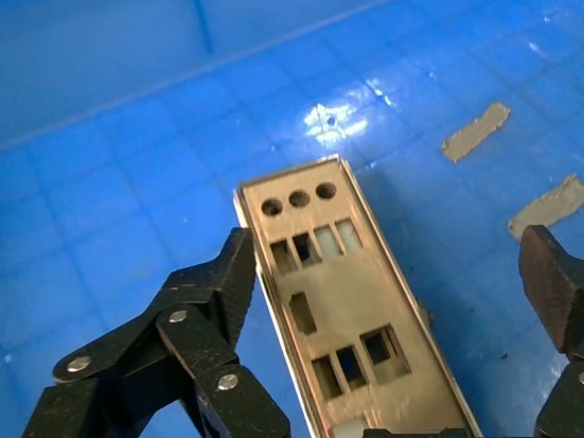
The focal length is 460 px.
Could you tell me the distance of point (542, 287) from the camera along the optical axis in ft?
0.432

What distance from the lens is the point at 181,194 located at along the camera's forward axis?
0.201 m

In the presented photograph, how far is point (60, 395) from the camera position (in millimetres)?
93

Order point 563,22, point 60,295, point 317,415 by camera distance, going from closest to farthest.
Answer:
point 317,415
point 60,295
point 563,22

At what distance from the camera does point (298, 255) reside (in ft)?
0.565

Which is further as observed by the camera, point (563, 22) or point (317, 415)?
point (563, 22)

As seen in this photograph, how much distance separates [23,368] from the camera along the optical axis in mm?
167

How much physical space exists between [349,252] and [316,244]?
0.041 feet

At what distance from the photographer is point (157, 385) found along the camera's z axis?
0.359 feet

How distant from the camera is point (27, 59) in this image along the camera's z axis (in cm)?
19.8

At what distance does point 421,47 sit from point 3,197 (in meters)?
0.209

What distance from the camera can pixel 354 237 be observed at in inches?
6.75

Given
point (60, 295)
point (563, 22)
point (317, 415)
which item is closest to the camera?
point (317, 415)

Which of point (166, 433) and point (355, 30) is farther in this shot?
point (355, 30)

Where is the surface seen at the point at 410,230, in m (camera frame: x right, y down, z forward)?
(0.049, 0.005, 0.185)

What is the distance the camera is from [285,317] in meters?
0.155

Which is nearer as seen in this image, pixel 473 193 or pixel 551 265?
pixel 551 265

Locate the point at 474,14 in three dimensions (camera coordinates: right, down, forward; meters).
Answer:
(0.106, -0.120, 0.256)

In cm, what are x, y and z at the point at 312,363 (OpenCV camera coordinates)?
(0.7, 4.6, 14.7)

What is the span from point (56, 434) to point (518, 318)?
14.6 cm

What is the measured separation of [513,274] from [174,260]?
0.132 metres

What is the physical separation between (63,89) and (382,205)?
0.147 meters

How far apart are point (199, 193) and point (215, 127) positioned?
0.037 meters
